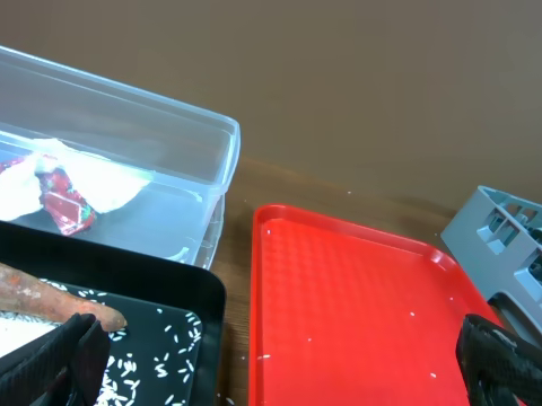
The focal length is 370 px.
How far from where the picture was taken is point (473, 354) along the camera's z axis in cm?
8.6

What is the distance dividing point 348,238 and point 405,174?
0.749ft

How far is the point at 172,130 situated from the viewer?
1.436 ft

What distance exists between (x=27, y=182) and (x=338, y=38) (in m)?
0.433

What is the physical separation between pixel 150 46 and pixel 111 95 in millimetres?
151

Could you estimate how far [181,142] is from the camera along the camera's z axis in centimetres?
44.6

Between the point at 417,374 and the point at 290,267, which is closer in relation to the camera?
the point at 417,374

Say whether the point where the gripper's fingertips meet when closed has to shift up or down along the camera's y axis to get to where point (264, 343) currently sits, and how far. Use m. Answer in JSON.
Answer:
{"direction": "down", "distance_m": 0.082}

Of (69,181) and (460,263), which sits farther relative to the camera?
(460,263)

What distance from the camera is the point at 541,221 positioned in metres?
0.595

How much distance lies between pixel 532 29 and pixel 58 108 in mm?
660

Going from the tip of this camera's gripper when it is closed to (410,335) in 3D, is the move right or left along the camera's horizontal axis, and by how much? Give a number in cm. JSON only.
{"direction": "right", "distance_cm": 14.0}

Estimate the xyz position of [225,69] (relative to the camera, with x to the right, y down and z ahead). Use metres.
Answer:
(-0.067, -0.199, 0.547)

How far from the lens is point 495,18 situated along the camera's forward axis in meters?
0.521

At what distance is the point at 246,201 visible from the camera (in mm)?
494

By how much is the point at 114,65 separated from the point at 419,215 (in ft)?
1.811

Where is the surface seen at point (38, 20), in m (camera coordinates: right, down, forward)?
(-0.317, -0.250, 0.508)

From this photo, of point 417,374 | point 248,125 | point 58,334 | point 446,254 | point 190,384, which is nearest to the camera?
point 58,334

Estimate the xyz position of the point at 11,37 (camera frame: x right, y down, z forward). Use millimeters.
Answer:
(-361, -231, 519)

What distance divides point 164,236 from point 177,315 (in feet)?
0.314

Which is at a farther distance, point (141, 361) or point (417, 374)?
point (417, 374)

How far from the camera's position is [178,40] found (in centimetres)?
52.5

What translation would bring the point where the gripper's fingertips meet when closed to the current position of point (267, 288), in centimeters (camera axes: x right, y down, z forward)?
(-0.6, 4.9, 26.4)

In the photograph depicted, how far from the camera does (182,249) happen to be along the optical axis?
1.183 ft

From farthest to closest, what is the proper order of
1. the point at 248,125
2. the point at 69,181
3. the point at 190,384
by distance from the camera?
1. the point at 248,125
2. the point at 69,181
3. the point at 190,384

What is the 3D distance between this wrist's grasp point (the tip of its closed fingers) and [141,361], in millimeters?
202

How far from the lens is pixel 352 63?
21.58 inches
